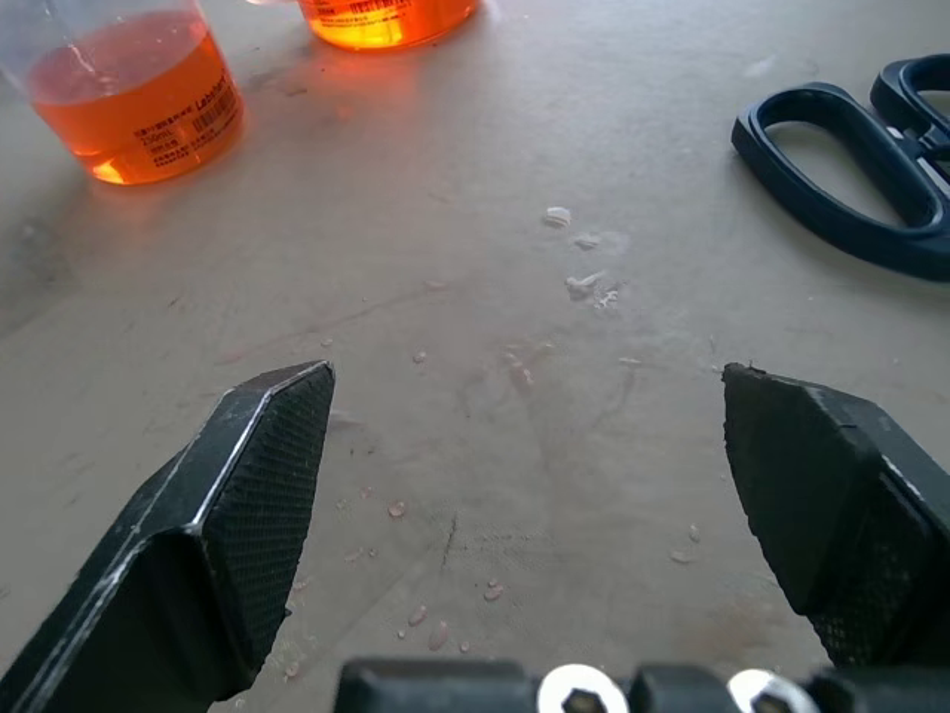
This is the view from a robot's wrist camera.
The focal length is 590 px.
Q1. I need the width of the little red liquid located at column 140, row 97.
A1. Approx. 6.1cm

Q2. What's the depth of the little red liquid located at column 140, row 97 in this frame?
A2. Approx. 19.1cm

